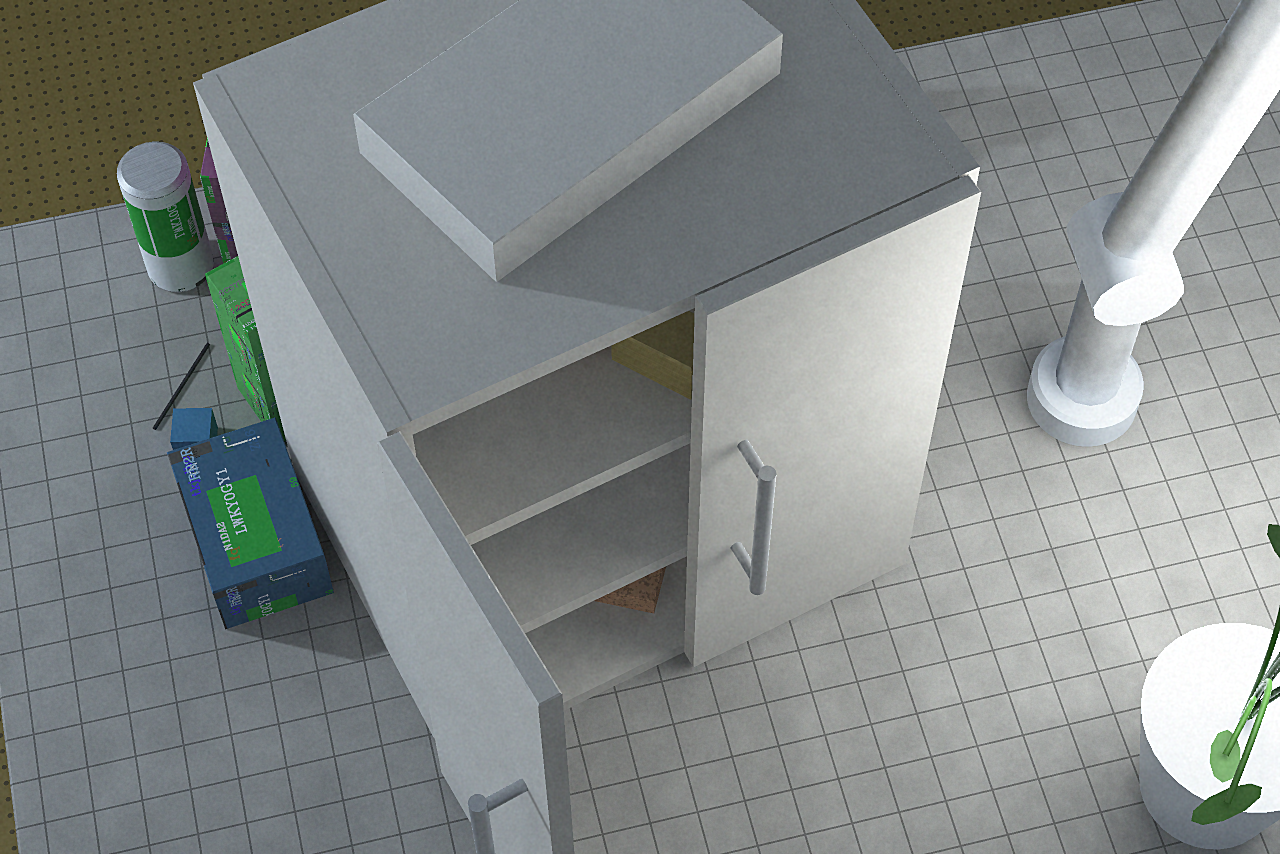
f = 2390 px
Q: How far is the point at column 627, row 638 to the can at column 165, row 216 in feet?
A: Roughly 1.6 ft.
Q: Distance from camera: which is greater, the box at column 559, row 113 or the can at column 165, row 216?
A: the can
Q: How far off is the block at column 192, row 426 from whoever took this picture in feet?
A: 5.9 ft.
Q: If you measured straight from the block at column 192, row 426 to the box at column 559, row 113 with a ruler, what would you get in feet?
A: 1.9 ft or so.
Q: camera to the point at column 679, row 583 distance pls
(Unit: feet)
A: About 5.7 ft from the camera.
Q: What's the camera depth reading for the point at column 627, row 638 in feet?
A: 5.7 ft.
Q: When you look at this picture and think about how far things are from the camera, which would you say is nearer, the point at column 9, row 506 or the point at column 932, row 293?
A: The closer one is the point at column 932, row 293.
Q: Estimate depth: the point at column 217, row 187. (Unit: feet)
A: Depth: 5.8 ft.
